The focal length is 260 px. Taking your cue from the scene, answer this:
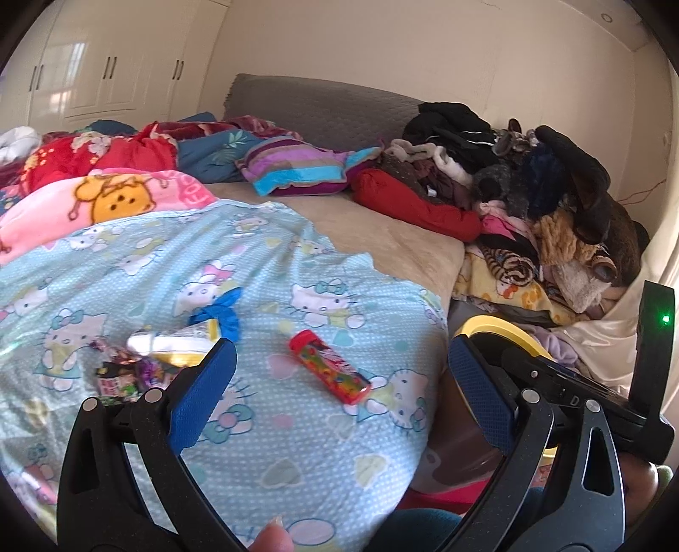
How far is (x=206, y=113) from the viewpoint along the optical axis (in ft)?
4.416

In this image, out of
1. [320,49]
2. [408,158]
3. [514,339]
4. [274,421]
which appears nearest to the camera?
[274,421]

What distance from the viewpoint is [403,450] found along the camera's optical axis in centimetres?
21.3

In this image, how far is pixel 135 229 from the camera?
1.253ft

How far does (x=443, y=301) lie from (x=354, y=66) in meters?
1.872

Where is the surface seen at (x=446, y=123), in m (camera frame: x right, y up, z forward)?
(0.509, 0.700, 1.025)

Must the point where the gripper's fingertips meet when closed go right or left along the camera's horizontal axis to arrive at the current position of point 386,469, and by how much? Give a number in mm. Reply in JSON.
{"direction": "right", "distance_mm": 44}

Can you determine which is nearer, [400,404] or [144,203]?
[400,404]

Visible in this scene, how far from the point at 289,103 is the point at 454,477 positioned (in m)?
2.098

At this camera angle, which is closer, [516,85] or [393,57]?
[516,85]

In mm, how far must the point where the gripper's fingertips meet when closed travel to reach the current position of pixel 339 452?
136

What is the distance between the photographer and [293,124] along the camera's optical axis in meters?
1.614

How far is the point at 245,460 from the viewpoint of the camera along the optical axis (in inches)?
6.25

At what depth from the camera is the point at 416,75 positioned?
138.2 cm

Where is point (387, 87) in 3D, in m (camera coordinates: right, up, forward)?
(0.343, 1.296, 1.495)

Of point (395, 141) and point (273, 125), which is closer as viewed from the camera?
point (395, 141)

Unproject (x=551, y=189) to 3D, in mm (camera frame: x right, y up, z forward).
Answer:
(799, 307, 707)

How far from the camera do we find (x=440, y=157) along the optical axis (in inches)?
37.37

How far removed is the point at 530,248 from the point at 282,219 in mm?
893

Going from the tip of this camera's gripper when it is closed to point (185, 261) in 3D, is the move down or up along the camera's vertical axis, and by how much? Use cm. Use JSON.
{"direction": "up", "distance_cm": 4.9}

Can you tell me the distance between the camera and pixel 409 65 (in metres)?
1.363

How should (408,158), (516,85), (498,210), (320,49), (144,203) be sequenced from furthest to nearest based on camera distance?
(320,49), (516,85), (408,158), (498,210), (144,203)

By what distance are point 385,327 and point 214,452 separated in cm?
26.9

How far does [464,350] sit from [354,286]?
0.314 m

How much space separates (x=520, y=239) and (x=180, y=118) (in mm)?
3193

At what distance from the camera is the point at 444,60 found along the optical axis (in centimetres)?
125.4

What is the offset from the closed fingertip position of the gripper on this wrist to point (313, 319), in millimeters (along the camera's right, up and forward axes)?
(-33, -30, 208)
